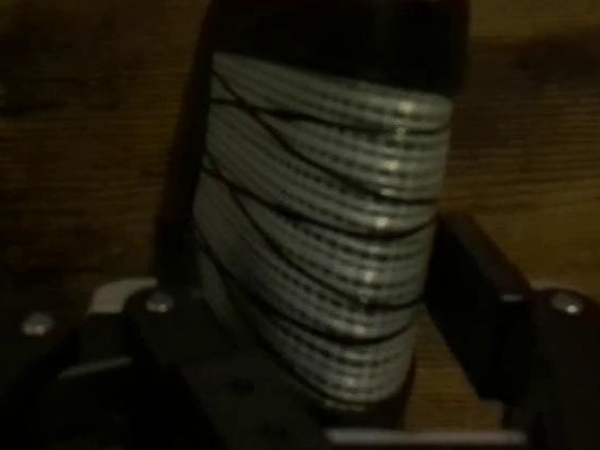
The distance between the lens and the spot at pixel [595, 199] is 264 mm.
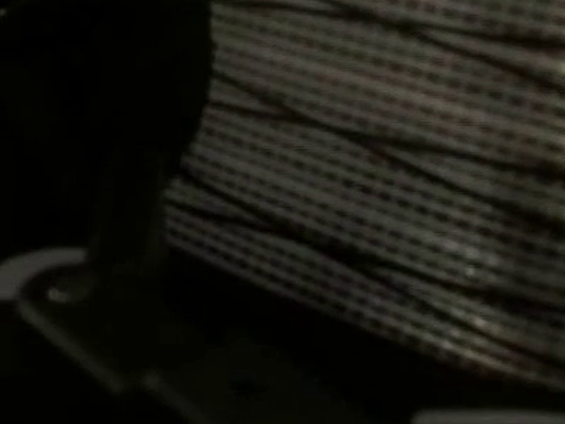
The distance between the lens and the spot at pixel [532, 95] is 143 mm.
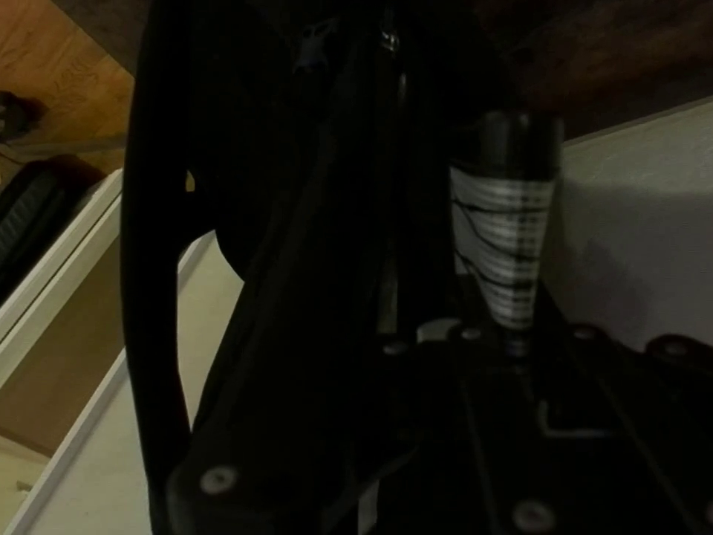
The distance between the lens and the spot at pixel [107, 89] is 1872 mm.
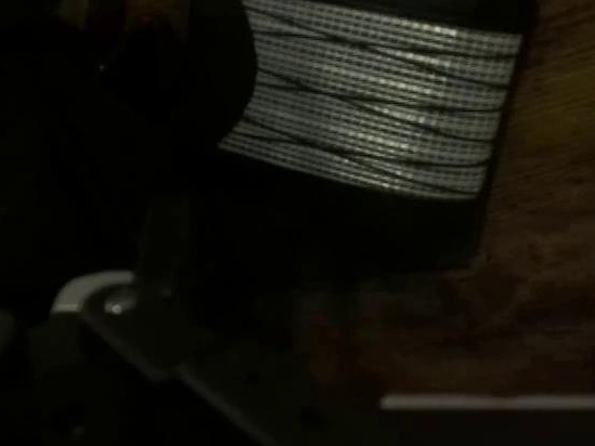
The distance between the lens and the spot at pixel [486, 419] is 97 mm.
